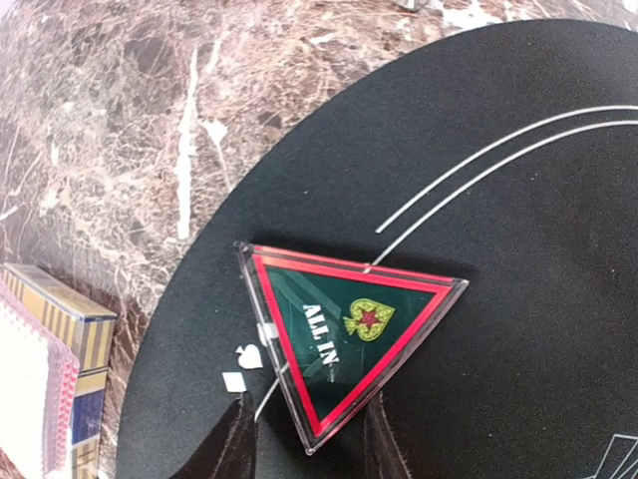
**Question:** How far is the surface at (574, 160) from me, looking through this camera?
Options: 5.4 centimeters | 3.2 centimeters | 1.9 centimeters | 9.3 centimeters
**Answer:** 9.3 centimeters

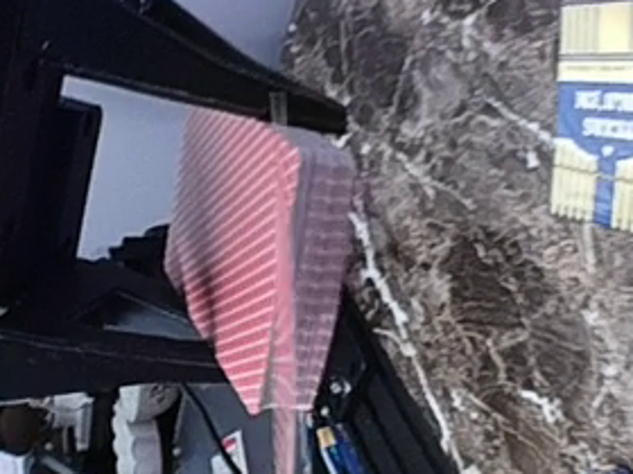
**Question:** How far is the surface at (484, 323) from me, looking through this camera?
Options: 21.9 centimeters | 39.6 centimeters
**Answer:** 39.6 centimeters

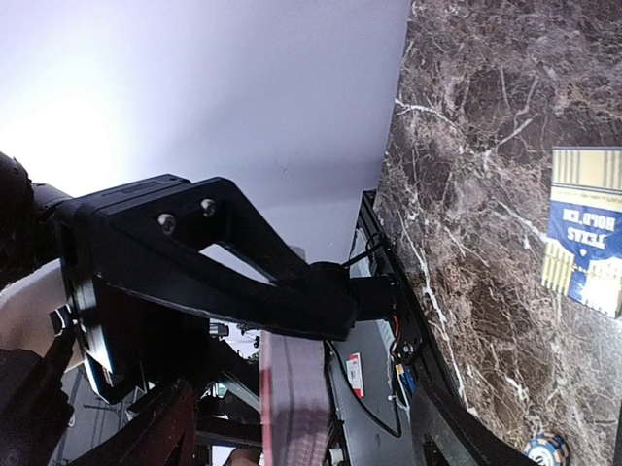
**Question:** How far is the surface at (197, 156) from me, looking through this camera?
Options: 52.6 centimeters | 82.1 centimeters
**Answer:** 52.6 centimeters

